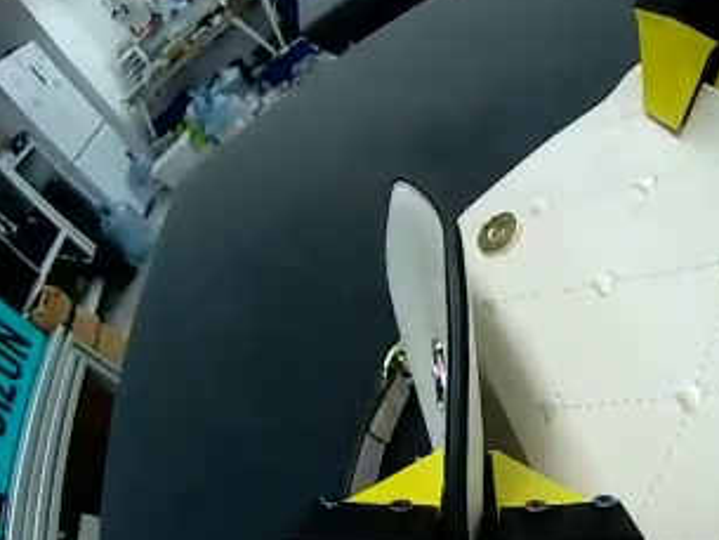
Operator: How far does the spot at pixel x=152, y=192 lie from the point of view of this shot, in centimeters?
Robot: Estimated at 406.8 centimeters.
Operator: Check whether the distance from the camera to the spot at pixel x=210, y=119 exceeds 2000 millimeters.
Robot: yes
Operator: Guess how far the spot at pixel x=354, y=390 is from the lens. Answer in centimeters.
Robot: Close to 23.6 centimeters.
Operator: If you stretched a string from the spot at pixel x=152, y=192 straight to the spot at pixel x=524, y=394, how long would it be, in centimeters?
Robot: Just about 441.2 centimeters.
